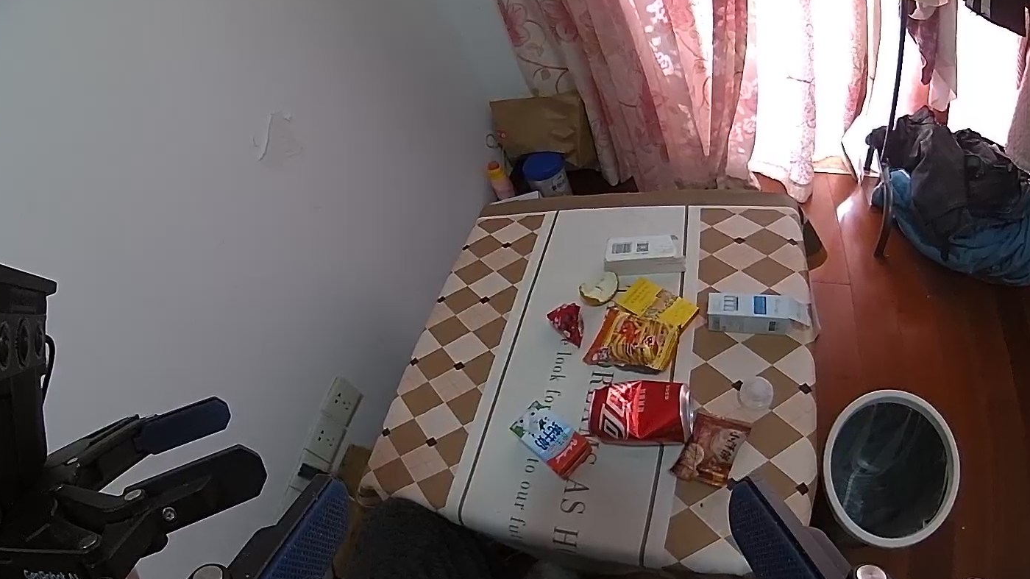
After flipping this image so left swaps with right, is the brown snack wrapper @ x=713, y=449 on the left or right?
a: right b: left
b: left
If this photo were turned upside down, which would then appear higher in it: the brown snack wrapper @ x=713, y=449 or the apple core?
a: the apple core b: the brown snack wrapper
b: the brown snack wrapper
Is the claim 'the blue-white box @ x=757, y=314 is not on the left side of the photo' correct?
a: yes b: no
a: yes
